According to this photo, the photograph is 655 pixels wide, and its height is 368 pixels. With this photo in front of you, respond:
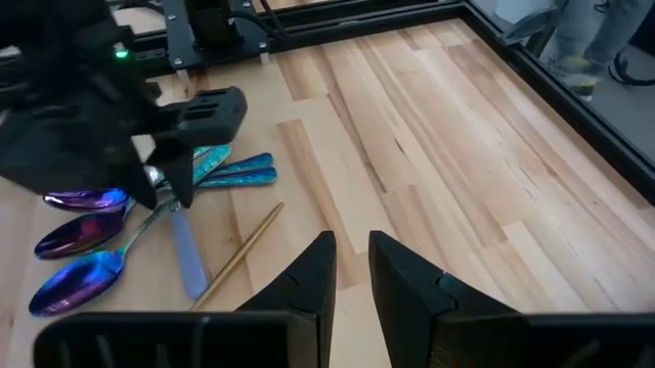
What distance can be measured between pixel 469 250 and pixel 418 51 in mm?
294

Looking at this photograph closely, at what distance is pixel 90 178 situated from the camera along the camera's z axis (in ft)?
0.65

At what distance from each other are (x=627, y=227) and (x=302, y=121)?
33.8 cm

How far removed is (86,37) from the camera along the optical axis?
19.2cm

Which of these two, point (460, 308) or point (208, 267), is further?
point (208, 267)

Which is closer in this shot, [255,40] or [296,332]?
[296,332]

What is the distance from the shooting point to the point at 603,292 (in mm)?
273

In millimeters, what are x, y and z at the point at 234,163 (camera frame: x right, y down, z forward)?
(-93, -24, 340)

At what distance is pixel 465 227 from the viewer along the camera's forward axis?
0.31 meters

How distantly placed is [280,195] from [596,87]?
2.02 meters

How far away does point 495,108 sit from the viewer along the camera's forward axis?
39.6 cm

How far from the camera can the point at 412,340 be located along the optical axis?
7.0 centimetres

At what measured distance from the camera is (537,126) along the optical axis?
38.1 cm

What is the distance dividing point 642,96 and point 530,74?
1805mm

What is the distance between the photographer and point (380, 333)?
25.5 cm

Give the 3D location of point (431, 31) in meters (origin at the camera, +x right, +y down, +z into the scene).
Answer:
(0.156, -0.228, 0.486)

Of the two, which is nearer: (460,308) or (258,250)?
(460,308)
